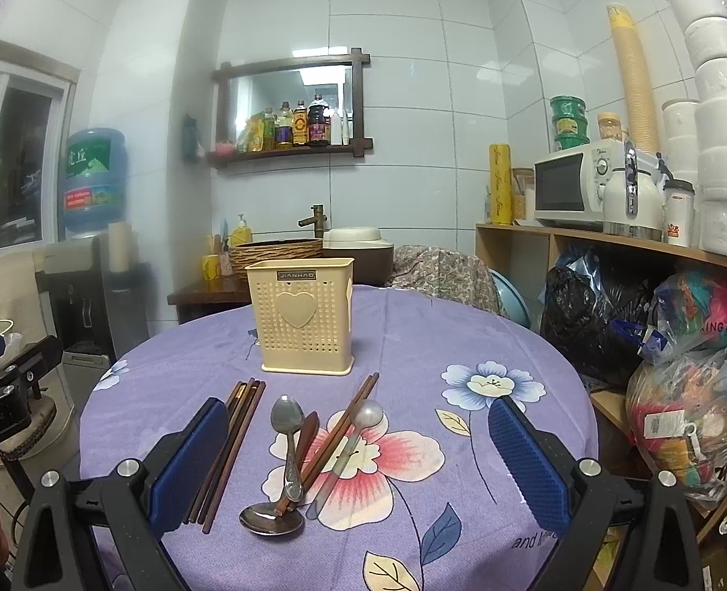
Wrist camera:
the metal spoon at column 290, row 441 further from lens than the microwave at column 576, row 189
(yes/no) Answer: No
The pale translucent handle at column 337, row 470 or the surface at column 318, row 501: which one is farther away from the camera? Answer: The pale translucent handle at column 337, row 470
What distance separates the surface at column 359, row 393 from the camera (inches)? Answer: 15.3 in
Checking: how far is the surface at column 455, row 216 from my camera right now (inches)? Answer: 58.4 in
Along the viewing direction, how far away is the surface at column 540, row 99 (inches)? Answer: 40.7 in
